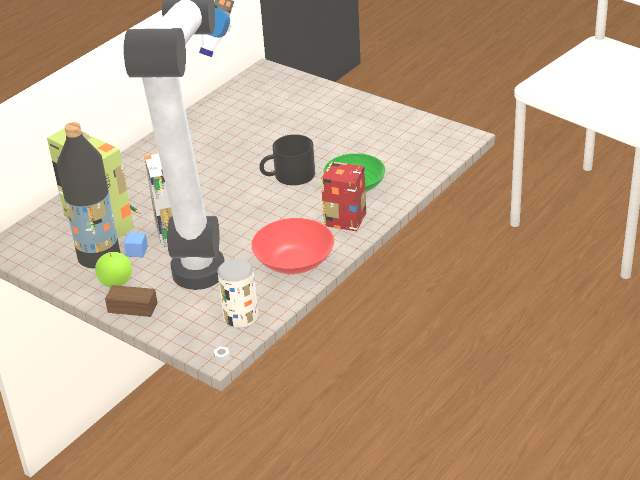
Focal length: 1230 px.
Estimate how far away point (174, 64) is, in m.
2.030
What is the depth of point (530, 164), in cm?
390.2
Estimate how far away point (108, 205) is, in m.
2.437
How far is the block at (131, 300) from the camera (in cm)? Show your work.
Real span ≈ 9.7 cm
Edges: (105, 298), (156, 303)
Span in the image = sqrt((156 - 105)^2 + (303 - 298)^2) = 51 px
Distance from the camera = focal length * real span / span in the image = 1230 * 9.7 / 51 = 233.9 cm
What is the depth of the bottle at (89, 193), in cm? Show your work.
Real span ≈ 8.7 cm
Edges: (64, 199), (108, 190)
Span in the image = sqrt((108 - 64)^2 + (199 - 190)^2) = 45 px
Distance from the camera = focal length * real span / span in the image = 1230 * 8.7 / 45 = 237.8 cm
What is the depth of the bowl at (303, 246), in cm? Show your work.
Real span ≈ 16.2 cm
Edges: (251, 246), (332, 246)
Span in the image = 332 - 251 = 81 px
Distance from the camera = focal length * real span / span in the image = 1230 * 16.2 / 81 = 246.0 cm
